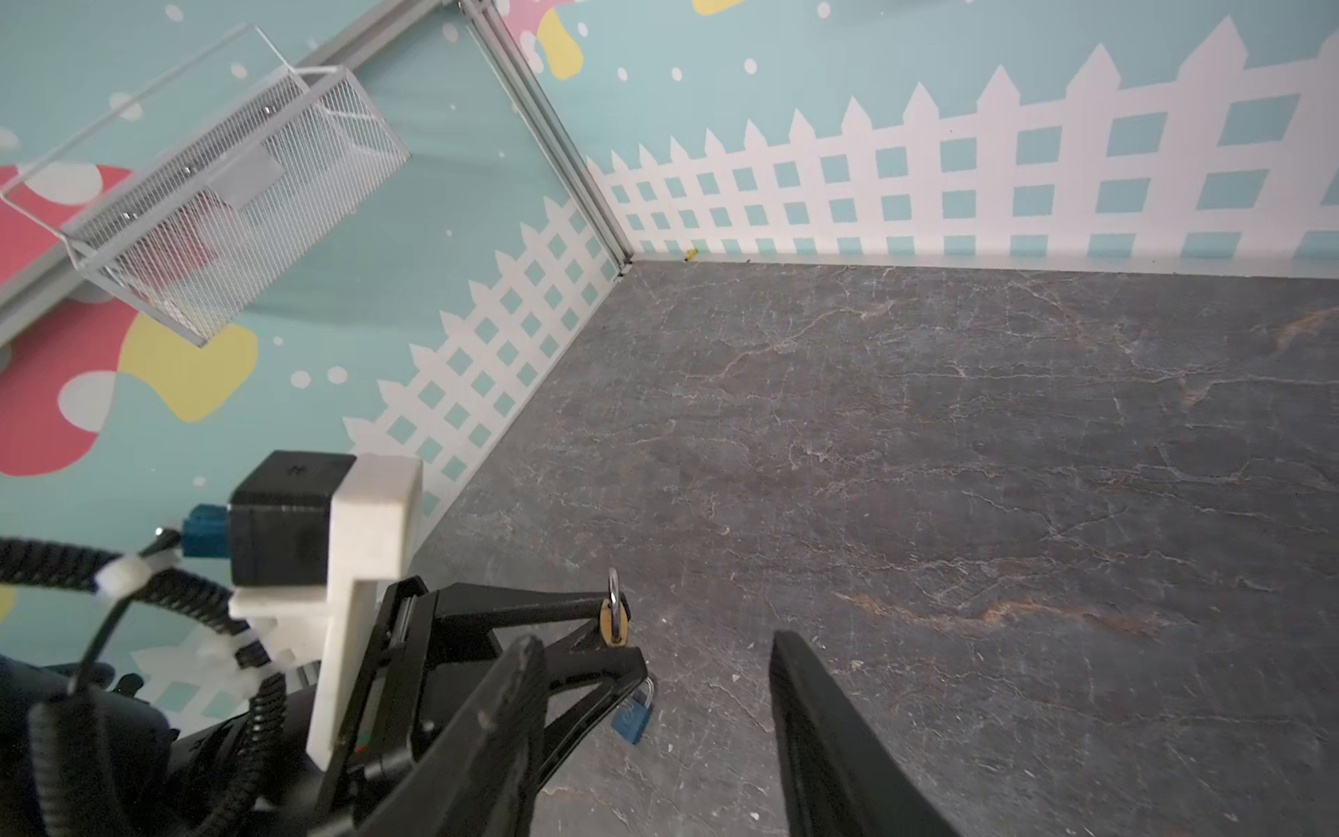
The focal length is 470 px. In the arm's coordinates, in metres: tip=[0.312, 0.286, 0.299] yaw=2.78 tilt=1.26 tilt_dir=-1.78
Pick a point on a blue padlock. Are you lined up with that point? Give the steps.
Blue padlock: pixel (644, 707)
Where the gripper would land if lowered straight down: (860, 806)
Gap right in the image ≈ -0.144 m
Gap up in the image ≈ 0.062 m
Image right, in the arm's axes = (cos(yaw), sin(yaw)) = (cos(2.78), sin(2.78)) = (-0.935, 0.354)
Image up, in the arm's axes = (-sin(yaw), cos(yaw)) = (-0.354, -0.935)
Move = gap right × image right + gap up × image up = -0.144 × (-0.935, 0.354) + 0.062 × (-0.354, -0.935) = (0.113, -0.109) m
Target = tip + move = (0.312, 0.286) + (0.113, -0.109) = (0.425, 0.177) m
Distance to move = √(0.113² + (-0.109)²) = 0.157 m
Lined up (within 0.02 m)? 0.157 ≥ 0.02, so no
